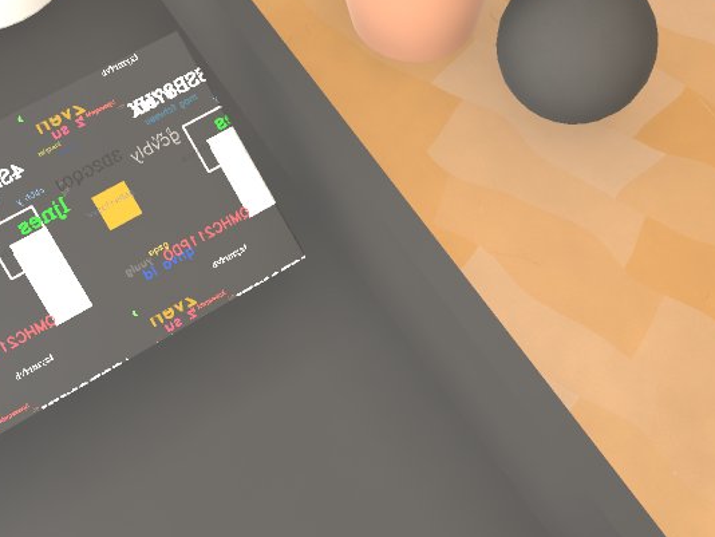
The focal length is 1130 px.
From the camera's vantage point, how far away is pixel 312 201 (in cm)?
46.7

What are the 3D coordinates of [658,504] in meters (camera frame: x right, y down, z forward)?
(0.112, 0.088, 0.416)

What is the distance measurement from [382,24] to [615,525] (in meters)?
0.24

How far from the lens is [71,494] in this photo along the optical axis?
16.61 inches

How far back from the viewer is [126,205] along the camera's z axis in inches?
16.19

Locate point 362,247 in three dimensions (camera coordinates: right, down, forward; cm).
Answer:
(0.2, -0.8, 43.3)

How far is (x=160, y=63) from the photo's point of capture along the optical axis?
416 millimetres

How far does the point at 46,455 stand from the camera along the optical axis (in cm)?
42.9

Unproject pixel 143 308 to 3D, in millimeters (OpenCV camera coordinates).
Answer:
(-77, 15, 412)

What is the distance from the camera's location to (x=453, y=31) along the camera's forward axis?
492 millimetres

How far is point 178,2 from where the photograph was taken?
1.625ft

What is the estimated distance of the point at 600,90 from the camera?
44.7 centimetres

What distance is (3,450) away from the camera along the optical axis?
43.1cm
